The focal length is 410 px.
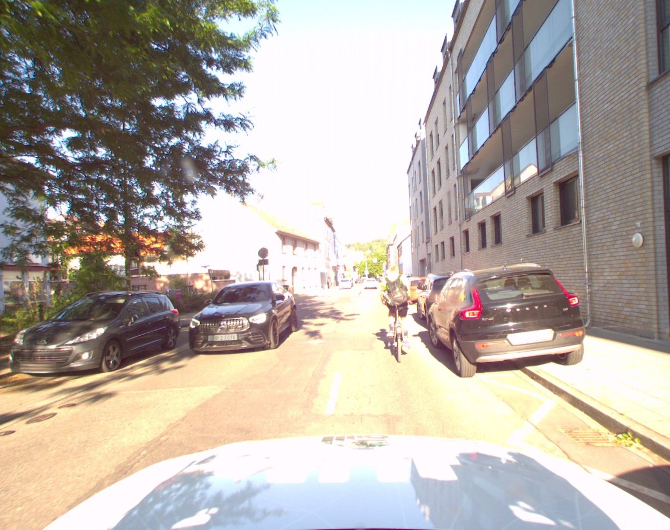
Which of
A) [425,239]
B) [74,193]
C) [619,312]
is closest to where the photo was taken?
[619,312]

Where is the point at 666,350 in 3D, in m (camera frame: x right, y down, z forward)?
(5.33, 1.35, 6.33)

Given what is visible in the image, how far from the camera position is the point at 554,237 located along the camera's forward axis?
442 inches

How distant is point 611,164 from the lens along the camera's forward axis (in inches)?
335

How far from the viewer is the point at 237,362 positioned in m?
8.00

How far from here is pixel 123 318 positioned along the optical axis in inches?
343

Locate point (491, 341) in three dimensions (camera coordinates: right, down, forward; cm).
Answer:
(222, 107, 567)

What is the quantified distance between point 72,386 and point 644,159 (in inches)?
427

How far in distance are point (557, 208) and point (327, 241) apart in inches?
2342

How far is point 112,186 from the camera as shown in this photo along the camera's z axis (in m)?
9.50

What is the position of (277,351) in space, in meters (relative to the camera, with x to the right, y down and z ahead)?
(-1.25, 1.90, 9.05)

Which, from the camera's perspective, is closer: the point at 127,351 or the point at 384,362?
the point at 384,362

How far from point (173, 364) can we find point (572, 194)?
417 inches

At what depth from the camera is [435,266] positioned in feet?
106

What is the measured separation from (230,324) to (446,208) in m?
20.8

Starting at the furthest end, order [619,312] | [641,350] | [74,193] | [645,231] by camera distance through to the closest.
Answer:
1. [74,193]
2. [619,312]
3. [645,231]
4. [641,350]

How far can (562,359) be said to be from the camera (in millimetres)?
6128

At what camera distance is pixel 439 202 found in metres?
29.7

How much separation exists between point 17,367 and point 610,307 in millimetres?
11731

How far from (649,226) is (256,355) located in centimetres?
808

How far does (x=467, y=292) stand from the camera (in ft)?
20.3

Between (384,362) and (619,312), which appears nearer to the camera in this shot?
(384,362)

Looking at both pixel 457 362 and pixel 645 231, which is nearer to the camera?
pixel 457 362
